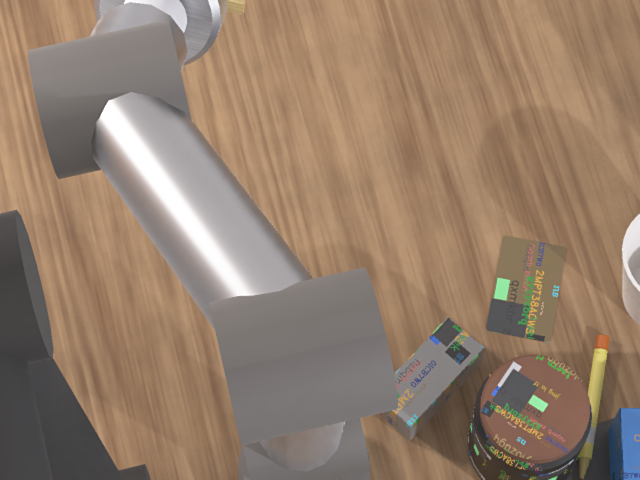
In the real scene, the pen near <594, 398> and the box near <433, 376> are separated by 0.14 m, point to point.
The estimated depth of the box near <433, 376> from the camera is 1.42 m.
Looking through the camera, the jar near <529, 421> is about 1.33 m away.
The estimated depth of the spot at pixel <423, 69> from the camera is 1.57 m.
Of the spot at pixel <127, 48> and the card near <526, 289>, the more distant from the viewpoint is the card near <526, 289>.
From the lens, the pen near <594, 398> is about 1.45 m away.
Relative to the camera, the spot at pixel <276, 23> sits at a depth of 1.59 m.
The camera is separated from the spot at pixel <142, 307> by 1.49 m.
